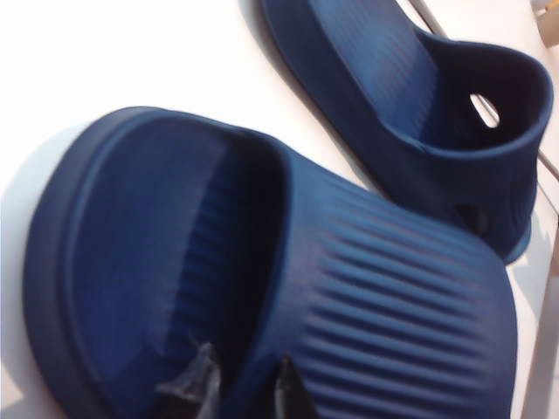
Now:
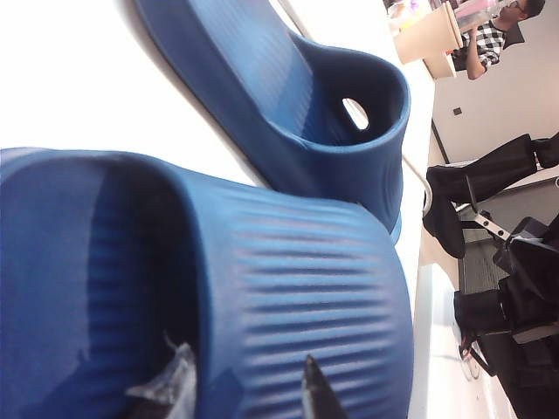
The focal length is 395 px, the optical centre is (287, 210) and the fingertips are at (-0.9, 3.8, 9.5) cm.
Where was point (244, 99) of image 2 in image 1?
[361, 103]
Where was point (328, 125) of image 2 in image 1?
[452, 124]
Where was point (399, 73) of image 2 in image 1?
[541, 68]
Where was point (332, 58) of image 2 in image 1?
[462, 55]
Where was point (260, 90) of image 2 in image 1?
[379, 92]
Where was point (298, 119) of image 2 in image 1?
[417, 119]
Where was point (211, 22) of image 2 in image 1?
[334, 28]
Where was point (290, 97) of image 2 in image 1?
[410, 97]
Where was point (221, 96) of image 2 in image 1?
[338, 101]
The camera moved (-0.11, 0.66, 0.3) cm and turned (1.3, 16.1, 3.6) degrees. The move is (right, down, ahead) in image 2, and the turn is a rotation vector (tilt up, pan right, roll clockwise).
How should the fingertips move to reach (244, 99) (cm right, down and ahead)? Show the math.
Match in image 1: (361, 103)
Lens distortion: small
Without the rotation = (361, 103) rotated by (-1.3, -16.1, -3.6) degrees = (243, 113)
Parallax in y = 113 - 99 = 14 px
Pixels from centre = 113 - 210 = -97 px
Depth = (focal length * move down - pixels from centre * move ahead) / parallax = (395 * 0.66 - (-97) * 0.3) / 14 = (260.7 - (-29.1)) / 14 = 289.8 / 14 = 20.7 cm
Right of the camera = (x - centre x) * depth / focal length = (244 - 287) * 20.7 / 395 = -2.3 cm
Down from the camera = (y - centre y) * depth / focal length = (99 - 210) * 20.7 / 395 = -5.8 cm
From the fingertips = (right, down, depth) - fingertips = (-2.3, -5.8, 20.7) - (-0.9, 3.8, 9.5) = (-1.4, -9.6, 11.2) cm
If I closed now, would that point be between the fingertips? no
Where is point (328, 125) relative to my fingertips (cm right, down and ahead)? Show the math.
Match in image 1: (452, 124)
Lens distortion: small
Without the rotation = (452, 124) rotated by (-1.3, -16.1, -3.6) degrees = (327, 133)
Parallax in y = 133 - 125 = 8 px, too small to triangulate
Estimated depth ≈ 29.5 cm
Right of the camera = (x - centre x) * depth / focal length = (328 - 287) * 29.5 / 395 = 3.1 cm
Down from the camera = (y - centre y) * depth / focal length = (125 - 210) * 29.5 / 395 = -6.3 cm
From the fingertips = (right, down, depth) - fingertips = (3.1, -6.3, 29.5) - (-0.9, 3.8, 9.5) = (4.0, -10.1, 20.0) cm
If I closed now, would that point be between the fingertips? no
